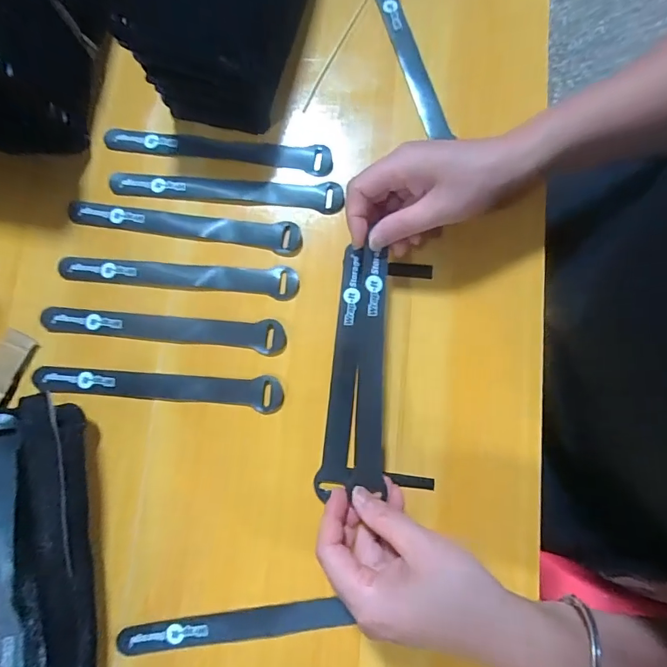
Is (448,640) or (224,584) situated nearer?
(448,640)

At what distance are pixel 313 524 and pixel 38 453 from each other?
199 millimetres

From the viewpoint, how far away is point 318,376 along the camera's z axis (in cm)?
33.7

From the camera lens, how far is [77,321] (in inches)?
14.32

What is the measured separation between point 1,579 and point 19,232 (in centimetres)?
28.5

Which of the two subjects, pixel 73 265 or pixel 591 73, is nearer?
pixel 73 265

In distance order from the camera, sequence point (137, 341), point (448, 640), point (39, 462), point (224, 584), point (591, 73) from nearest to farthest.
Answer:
point (448, 640) < point (39, 462) < point (224, 584) < point (137, 341) < point (591, 73)

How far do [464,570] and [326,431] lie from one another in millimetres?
134

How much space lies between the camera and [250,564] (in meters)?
0.32

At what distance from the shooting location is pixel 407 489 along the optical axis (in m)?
0.32

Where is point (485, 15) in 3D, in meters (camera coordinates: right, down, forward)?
(0.151, -0.317, 0.423)

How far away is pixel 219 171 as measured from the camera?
37.3 cm

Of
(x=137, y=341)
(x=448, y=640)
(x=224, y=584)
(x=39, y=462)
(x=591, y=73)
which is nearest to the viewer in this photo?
(x=448, y=640)

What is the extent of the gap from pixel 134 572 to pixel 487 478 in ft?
0.92

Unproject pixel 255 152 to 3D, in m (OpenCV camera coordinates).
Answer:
(-0.068, -0.159, 0.372)

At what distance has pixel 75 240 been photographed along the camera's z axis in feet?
1.24

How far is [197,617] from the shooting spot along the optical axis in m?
0.32

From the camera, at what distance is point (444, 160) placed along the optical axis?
27.9 cm

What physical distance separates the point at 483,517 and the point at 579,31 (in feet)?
4.02

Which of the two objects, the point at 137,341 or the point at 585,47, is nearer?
the point at 137,341

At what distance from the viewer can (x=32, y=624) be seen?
0.900 feet

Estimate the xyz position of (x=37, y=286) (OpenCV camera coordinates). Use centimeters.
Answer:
(-25.8, -4.1, 37.1)

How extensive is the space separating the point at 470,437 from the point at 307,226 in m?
0.21
